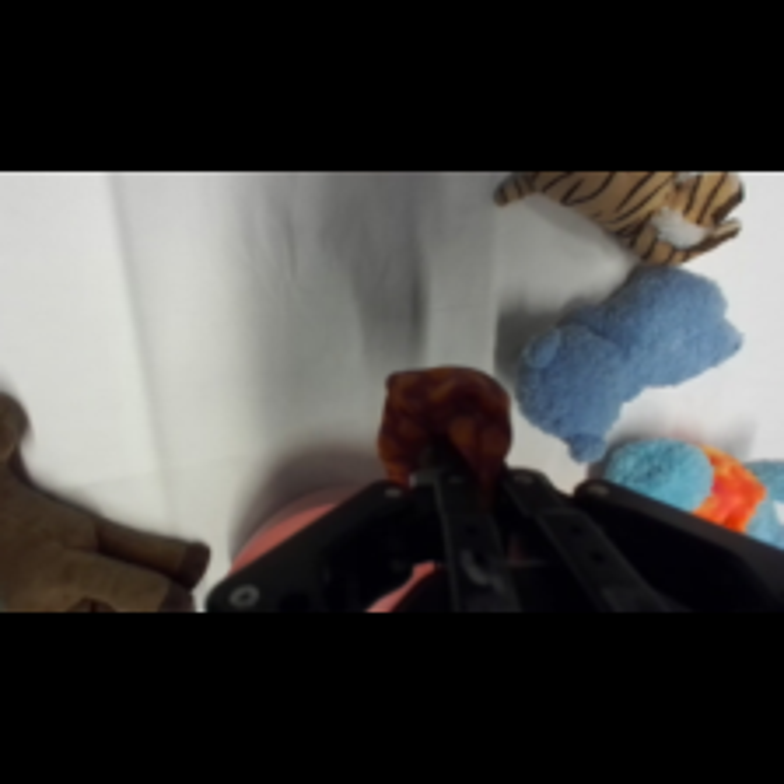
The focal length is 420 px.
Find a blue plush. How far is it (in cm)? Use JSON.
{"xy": [666, 327], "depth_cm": 26.1}
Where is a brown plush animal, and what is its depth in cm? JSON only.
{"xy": [663, 215], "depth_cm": 24.5}
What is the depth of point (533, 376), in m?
0.25
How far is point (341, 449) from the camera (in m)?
0.31
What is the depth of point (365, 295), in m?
0.28
